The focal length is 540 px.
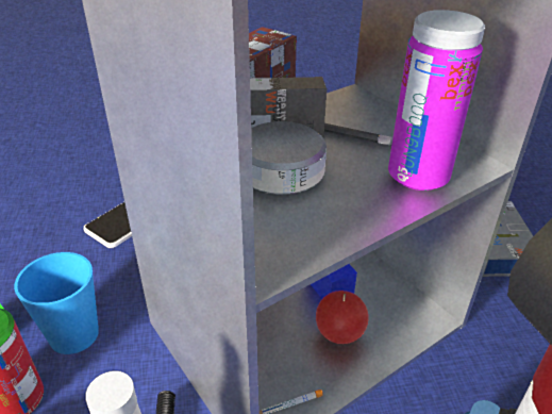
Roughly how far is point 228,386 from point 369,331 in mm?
237

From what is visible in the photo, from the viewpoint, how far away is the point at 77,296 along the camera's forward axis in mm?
598

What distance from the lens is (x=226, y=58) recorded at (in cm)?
27.9

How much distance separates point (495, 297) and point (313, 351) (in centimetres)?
27.3

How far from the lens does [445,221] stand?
643 mm

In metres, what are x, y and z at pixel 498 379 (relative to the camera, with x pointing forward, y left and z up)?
(0.628, -0.262, -0.203)

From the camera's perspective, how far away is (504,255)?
0.74m

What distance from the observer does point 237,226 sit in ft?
1.13

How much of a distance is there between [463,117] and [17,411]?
537mm

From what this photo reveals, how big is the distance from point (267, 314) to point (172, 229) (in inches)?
10.61

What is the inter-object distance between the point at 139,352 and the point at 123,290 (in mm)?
112

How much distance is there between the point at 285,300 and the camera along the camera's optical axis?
28.06 inches

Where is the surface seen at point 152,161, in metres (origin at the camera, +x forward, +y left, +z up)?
(0.444, 0.101, 0.038)

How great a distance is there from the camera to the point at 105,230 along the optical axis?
0.82m

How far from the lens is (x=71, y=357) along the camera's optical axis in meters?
0.65

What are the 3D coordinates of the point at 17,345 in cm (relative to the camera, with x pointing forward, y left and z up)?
(54.6, 26.1, -13.9)

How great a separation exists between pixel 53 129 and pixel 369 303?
2.418 feet

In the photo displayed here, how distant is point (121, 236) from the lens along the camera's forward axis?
2.669ft
